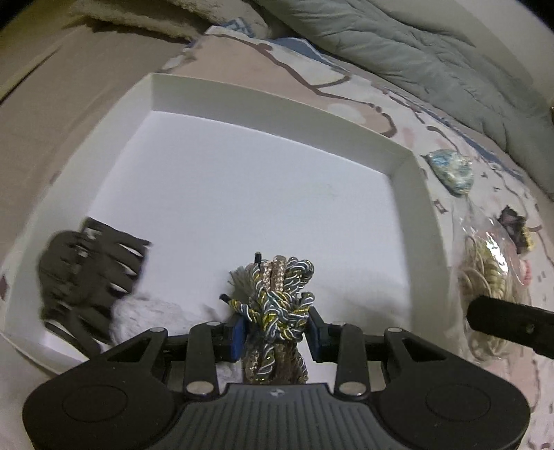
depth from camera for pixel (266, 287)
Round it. 0.14 metres
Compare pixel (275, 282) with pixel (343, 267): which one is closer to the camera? Pixel (275, 282)
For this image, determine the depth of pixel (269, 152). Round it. 0.25 metres
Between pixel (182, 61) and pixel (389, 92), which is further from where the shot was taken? Pixel (389, 92)
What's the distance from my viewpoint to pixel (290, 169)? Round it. 0.25 metres
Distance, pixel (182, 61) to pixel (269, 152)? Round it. 0.21 metres
